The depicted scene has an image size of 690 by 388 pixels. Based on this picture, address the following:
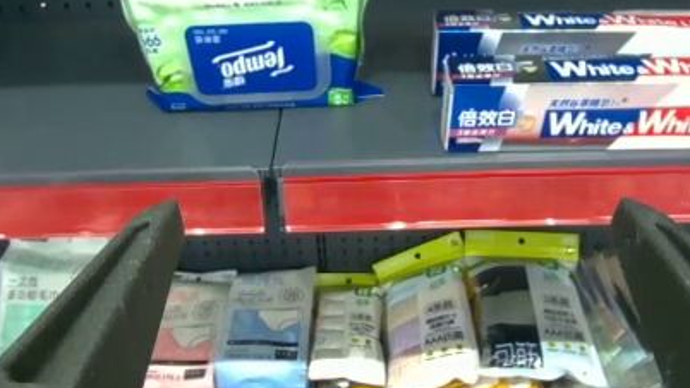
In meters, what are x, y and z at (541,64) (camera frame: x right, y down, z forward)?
(0.131, -0.085, 0.379)

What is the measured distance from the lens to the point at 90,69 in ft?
1.758

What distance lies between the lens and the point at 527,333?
64.2cm

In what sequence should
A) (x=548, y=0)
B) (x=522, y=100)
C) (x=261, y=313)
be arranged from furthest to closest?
(x=261, y=313)
(x=548, y=0)
(x=522, y=100)

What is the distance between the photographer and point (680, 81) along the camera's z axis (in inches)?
14.36

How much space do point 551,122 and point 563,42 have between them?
0.087 metres

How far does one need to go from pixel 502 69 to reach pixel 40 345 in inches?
13.56

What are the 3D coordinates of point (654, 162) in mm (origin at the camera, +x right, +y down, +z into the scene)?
(214, -21, 386)

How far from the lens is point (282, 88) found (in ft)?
1.462

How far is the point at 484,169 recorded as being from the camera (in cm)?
38.3

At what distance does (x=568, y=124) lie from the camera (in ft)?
1.251

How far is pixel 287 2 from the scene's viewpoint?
0.407 m

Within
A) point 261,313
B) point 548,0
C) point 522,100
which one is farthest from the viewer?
point 261,313

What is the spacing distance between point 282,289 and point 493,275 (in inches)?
11.42

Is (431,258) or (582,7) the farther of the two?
(431,258)

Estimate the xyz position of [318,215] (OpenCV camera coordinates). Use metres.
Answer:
(-0.018, 0.015, 0.391)

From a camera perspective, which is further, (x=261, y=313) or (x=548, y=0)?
(x=261, y=313)

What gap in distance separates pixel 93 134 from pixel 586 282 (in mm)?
631

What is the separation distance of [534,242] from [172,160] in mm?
533

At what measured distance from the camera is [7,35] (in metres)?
0.601

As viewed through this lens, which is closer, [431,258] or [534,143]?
[534,143]

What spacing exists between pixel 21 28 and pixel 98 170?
0.316m

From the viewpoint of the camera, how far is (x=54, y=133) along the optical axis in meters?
0.447
